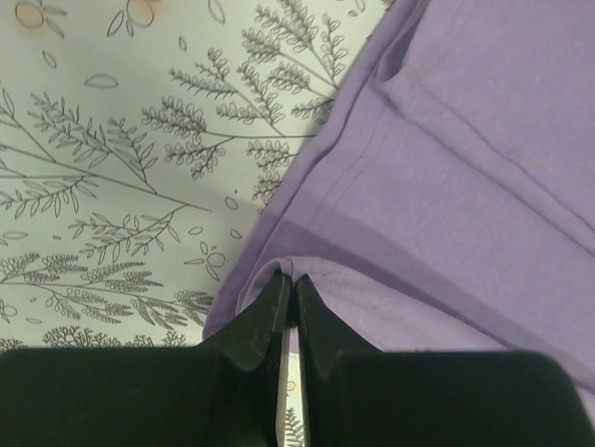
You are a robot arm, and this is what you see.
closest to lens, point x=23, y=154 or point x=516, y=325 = point x=23, y=154
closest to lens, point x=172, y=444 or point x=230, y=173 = point x=172, y=444
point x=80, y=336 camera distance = 18.8 centimeters
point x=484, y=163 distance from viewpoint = 18.7 centimeters
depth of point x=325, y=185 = 17.8 centimeters
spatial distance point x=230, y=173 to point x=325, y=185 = 4.2 centimeters
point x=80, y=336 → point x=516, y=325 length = 24.3 centimeters
